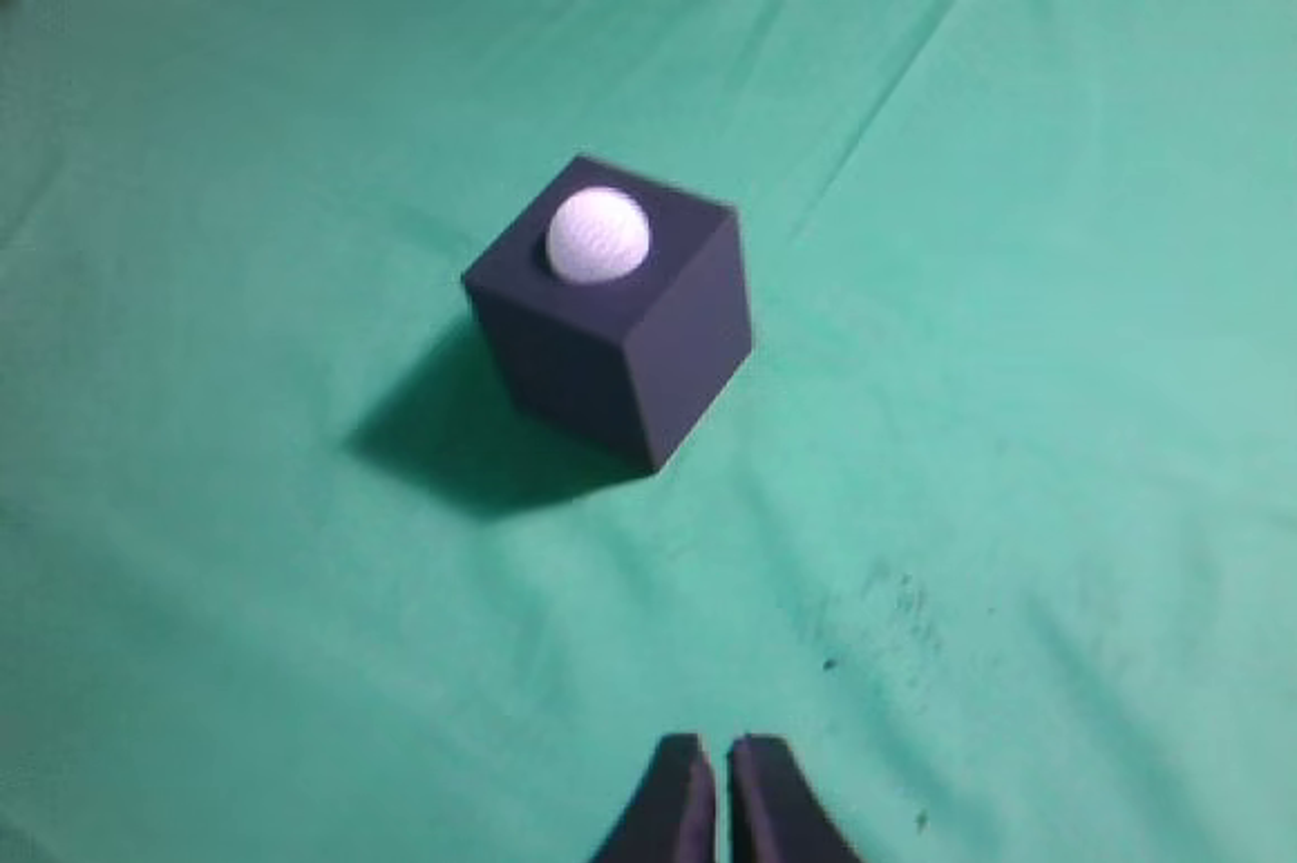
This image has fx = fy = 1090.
If the left arm grips the ball across its width and the right arm grips the cube at 618,300 the same way, which arm's gripper is open wider, right arm or left arm?
Right arm.
If you need the longer item, which of the ball or the cube at 618,300 should you not choose?
The ball.
